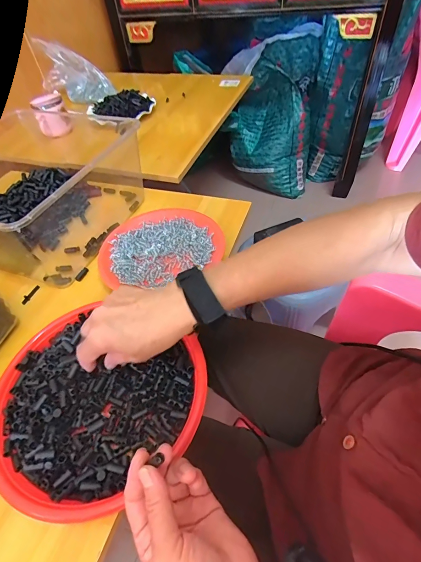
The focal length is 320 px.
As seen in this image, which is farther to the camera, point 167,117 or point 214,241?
point 167,117

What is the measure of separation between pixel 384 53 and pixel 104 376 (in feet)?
4.43

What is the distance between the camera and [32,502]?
11.53 inches

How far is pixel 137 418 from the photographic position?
346mm

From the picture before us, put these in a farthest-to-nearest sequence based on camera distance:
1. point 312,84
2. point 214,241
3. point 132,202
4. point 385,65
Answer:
point 312,84, point 385,65, point 132,202, point 214,241

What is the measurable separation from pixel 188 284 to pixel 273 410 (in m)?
0.31

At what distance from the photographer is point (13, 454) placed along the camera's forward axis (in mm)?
326

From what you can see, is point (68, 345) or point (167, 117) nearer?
point (68, 345)

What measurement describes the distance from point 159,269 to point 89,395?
206mm

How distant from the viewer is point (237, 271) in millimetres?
294

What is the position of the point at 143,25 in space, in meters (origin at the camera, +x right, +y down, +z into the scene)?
(-0.236, -0.898, 1.110)

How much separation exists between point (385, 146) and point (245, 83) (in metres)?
0.96

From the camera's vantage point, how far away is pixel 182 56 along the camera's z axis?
1215mm

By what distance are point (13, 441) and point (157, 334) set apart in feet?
0.66

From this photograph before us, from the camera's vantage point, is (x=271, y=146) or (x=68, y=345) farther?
(x=271, y=146)

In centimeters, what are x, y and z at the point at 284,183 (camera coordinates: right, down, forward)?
(32.1, -42.5, 137.5)

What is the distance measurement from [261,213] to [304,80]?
0.58m

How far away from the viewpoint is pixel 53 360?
14.84 inches

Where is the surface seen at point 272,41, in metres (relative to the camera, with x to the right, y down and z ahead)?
(0.220, -0.854, 1.127)

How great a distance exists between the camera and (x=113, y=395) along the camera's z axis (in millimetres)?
365

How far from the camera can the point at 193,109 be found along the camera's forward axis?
1.20 meters

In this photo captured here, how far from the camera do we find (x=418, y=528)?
221 millimetres

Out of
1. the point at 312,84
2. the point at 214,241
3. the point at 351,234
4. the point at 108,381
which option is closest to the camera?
the point at 351,234
